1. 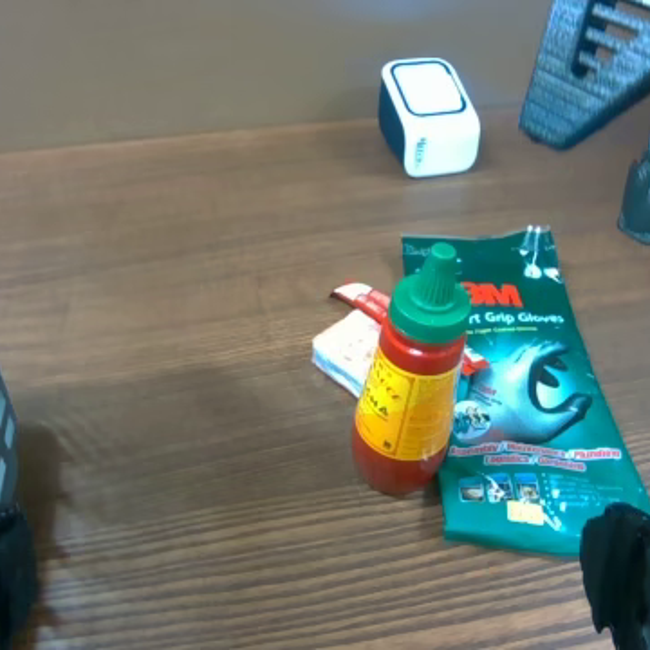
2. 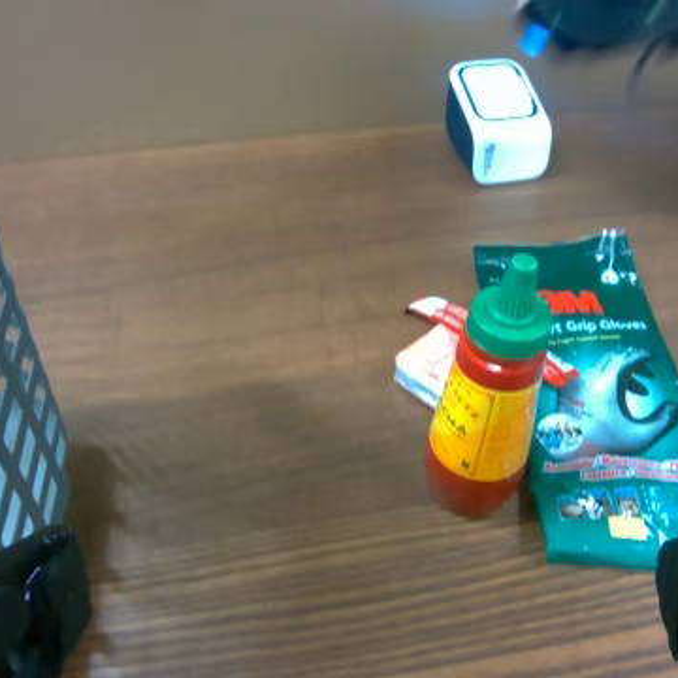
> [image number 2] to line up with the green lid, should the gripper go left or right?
right
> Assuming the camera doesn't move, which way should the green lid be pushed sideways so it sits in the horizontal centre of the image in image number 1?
left
